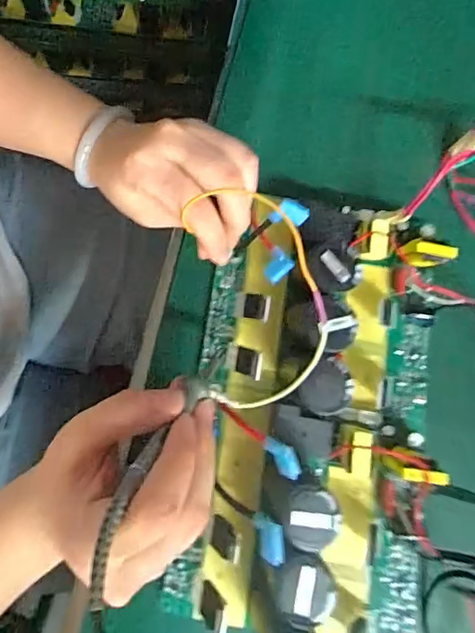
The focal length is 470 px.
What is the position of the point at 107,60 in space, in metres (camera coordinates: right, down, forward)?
(-0.162, -0.320, 0.497)

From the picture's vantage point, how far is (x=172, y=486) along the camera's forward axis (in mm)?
230

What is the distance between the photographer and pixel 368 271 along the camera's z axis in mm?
319

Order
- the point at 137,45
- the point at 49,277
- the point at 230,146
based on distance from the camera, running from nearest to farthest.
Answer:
1. the point at 230,146
2. the point at 49,277
3. the point at 137,45

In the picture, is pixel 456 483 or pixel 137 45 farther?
pixel 137 45

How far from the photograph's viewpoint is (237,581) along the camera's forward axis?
0.317 metres

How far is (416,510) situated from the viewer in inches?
12.69

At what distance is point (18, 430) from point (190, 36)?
1.525 feet

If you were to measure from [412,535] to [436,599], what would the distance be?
3.3 cm

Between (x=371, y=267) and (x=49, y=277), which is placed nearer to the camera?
(x=371, y=267)

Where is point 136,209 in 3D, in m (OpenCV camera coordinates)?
(-0.065, -0.072, 0.281)

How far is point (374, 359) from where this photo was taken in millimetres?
322

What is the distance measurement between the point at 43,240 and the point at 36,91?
0.165 metres

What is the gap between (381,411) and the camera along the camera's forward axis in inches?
12.50

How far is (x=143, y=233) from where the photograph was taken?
437 millimetres

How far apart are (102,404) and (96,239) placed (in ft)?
0.733

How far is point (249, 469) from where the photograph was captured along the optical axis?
0.316 m

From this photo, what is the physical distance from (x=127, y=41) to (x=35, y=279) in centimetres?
30.7

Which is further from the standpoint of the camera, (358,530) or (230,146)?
(358,530)

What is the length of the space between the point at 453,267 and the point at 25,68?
1.135 feet

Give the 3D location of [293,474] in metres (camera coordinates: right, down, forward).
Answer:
(0.024, 0.068, 0.269)

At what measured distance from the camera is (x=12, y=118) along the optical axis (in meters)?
0.304

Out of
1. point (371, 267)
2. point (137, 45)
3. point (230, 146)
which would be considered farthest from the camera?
point (137, 45)
